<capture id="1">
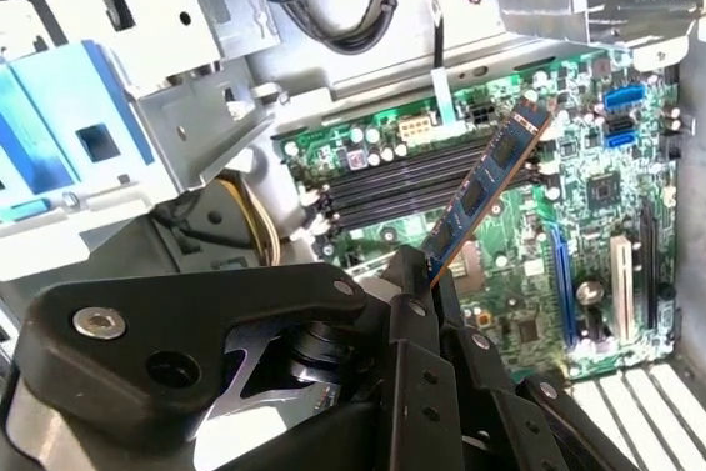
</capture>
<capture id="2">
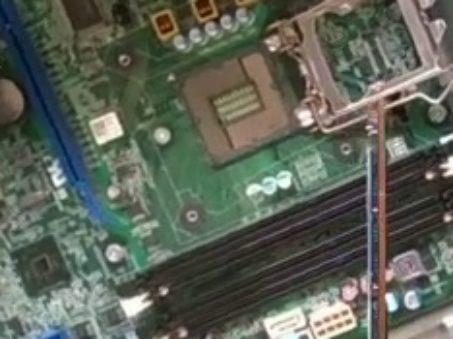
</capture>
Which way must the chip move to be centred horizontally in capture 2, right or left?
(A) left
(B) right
B
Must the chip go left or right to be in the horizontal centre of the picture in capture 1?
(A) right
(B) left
B
